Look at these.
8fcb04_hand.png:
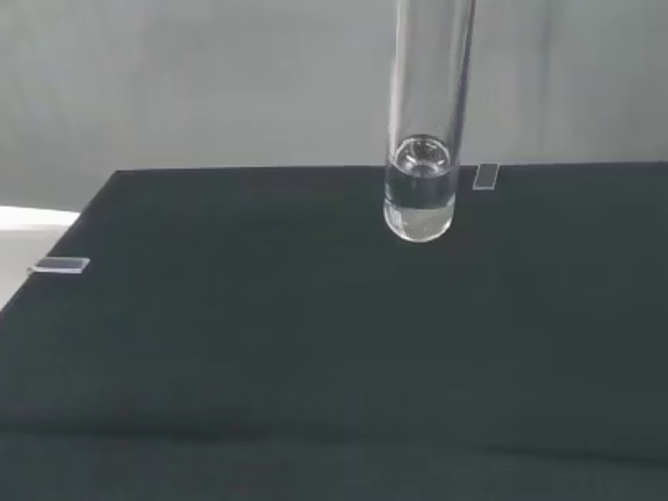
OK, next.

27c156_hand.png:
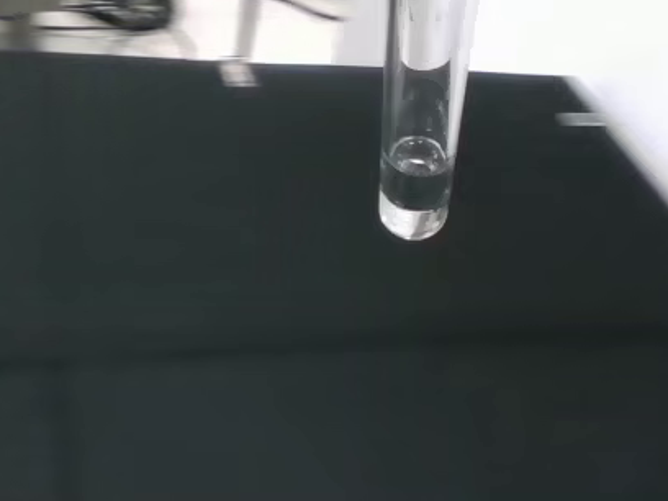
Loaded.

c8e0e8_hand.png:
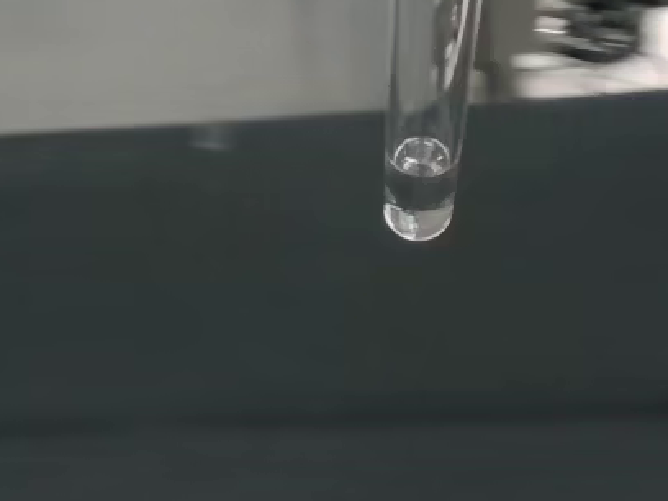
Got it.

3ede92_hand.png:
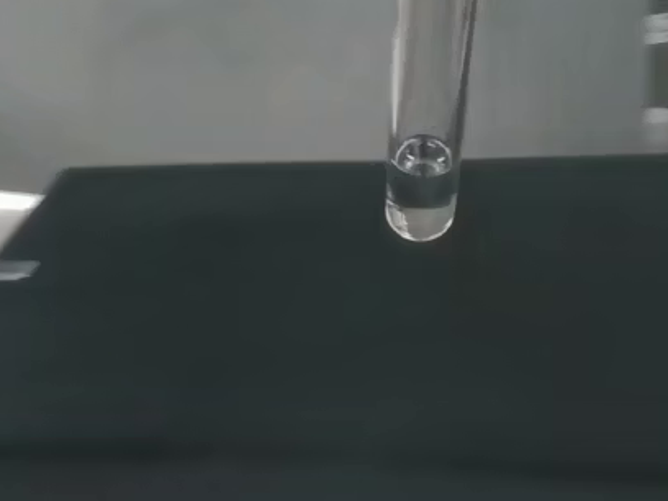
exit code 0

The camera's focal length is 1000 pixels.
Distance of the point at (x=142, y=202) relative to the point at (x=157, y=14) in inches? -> 42.7 inches
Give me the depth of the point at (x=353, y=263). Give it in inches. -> 29.4 inches
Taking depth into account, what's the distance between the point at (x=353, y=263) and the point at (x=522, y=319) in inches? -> 5.6 inches
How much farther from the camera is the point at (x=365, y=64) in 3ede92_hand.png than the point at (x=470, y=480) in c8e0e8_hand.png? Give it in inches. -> 53.1 inches
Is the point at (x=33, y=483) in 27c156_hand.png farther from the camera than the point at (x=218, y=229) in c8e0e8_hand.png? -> no
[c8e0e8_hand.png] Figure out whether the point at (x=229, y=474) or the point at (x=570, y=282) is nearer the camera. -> the point at (x=229, y=474)
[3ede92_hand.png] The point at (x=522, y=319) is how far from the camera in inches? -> 26.3 inches
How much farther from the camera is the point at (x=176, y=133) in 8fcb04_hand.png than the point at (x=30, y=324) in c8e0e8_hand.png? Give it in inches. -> 54.4 inches
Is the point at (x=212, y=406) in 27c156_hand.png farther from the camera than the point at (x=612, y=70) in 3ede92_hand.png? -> no
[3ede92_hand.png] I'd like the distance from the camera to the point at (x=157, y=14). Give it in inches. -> 73.2 inches
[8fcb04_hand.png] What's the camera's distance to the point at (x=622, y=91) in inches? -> 71.9 inches
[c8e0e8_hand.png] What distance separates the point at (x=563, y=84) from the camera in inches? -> 93.7 inches
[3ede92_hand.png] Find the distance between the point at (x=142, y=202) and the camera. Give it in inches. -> 33.9 inches
